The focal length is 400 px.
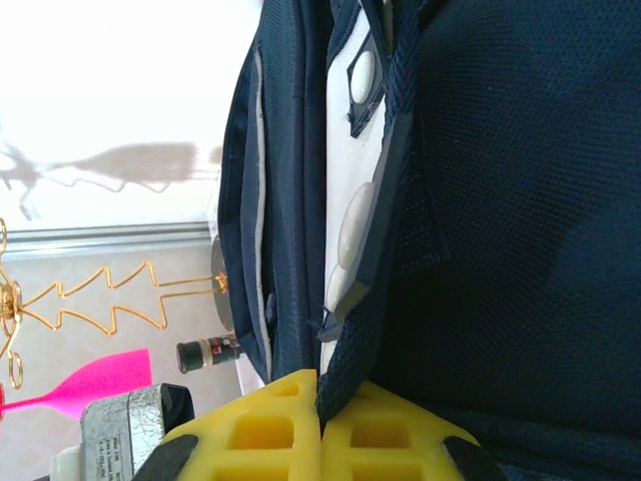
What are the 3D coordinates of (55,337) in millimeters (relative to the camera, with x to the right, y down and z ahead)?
(-438, 154, 645)

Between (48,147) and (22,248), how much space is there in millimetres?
256

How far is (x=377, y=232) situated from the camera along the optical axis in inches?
2.65

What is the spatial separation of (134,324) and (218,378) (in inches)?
7.07

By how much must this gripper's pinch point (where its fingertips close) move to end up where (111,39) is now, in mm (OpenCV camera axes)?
(-217, -248, 312)

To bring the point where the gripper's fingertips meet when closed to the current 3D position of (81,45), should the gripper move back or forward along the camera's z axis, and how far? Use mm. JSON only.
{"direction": "forward", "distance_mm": 308}

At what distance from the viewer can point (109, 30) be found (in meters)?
0.40

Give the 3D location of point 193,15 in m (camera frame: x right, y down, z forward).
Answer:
(-0.132, -0.238, 0.408)

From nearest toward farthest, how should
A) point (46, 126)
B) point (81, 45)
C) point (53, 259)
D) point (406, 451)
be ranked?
point (406, 451), point (81, 45), point (46, 126), point (53, 259)

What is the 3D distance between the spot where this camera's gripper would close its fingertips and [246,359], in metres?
0.55

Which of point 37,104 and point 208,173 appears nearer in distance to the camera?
point 37,104

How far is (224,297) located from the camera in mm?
620

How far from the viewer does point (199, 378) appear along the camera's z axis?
70.3 centimetres

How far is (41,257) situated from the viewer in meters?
0.69

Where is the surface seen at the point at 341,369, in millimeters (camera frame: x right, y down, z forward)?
(4, 23, 71)

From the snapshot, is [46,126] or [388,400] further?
[46,126]

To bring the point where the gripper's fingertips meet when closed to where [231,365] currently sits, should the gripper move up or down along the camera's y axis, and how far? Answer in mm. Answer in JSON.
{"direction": "down", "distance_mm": 190}

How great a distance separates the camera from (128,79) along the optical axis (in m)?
0.46

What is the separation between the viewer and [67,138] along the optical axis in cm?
51.0

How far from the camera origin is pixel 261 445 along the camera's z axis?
7.2cm

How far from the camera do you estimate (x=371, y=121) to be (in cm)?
9.2

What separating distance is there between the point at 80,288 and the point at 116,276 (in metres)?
0.07

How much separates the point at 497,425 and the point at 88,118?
1.832 ft

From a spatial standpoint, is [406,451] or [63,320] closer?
[406,451]

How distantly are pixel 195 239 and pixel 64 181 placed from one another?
0.888 feet

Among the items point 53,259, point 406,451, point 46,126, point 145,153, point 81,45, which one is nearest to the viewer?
point 406,451

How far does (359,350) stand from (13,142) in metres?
0.59
